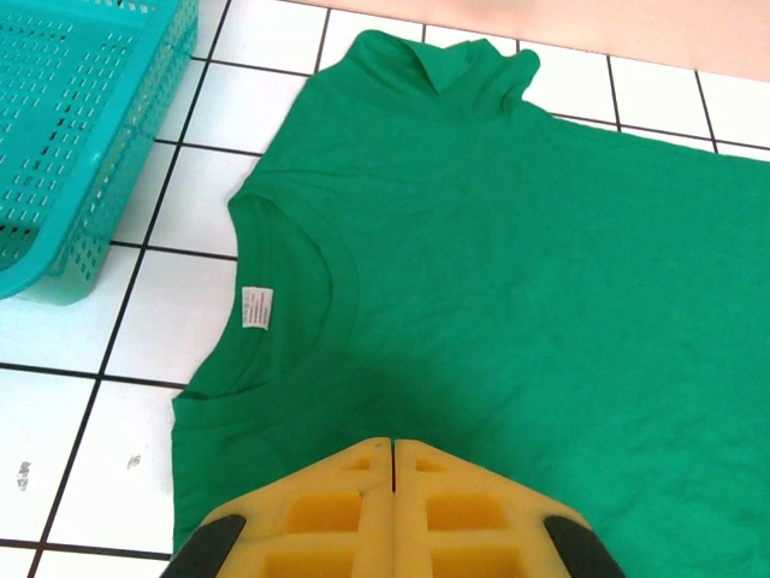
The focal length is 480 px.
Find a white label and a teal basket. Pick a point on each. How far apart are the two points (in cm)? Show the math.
White label: at (258, 300), depth ≈ 34.3 cm
Teal basket: at (92, 69), depth ≈ 41.7 cm
Offset in the image plane ≈ 26.3 cm
Depth offset = 41.7 − 34.3 = 7.4 cm
Straight-line distance = √(offset in the image plane² + depth offset²) = √(26.3² + 7.4²) = 27.3 cm
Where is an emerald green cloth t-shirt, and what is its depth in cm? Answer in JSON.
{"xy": [520, 289], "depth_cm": 37.2}
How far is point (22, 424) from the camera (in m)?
0.299
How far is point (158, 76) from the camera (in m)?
0.345
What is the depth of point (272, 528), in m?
0.062
